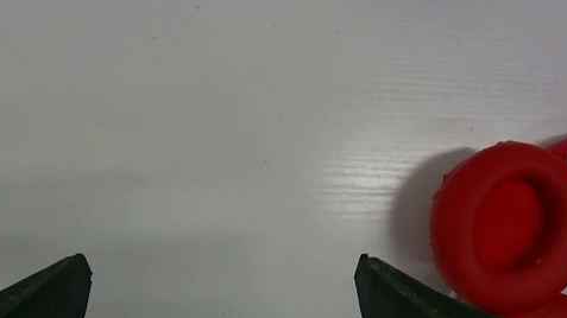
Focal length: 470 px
Operator: Suppose the picture is shown in a mirror. Does the headphones at 511,216 then appear on the right?
1: yes 2: no
Robot: 2
Operator: Would turning the camera left swing it away from or toward the headphones at 511,216?
1: toward 2: away from
Robot: 2
